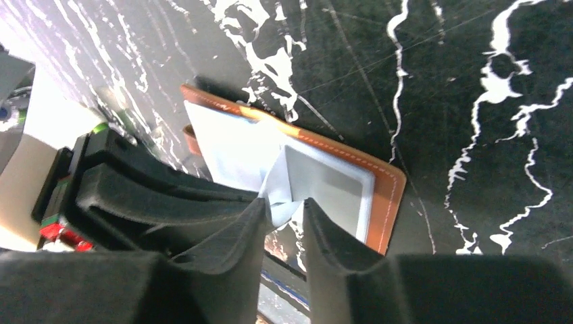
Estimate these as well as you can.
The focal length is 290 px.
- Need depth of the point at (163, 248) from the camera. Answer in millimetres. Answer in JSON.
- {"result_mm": 165}
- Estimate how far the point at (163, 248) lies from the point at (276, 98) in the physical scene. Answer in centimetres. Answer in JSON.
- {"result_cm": 10.5}
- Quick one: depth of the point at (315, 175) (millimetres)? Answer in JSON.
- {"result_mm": 164}
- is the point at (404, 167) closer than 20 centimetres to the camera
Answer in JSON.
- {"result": true}
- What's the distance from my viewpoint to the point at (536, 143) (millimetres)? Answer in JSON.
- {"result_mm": 89}
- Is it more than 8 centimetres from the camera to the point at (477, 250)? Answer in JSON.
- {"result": true}
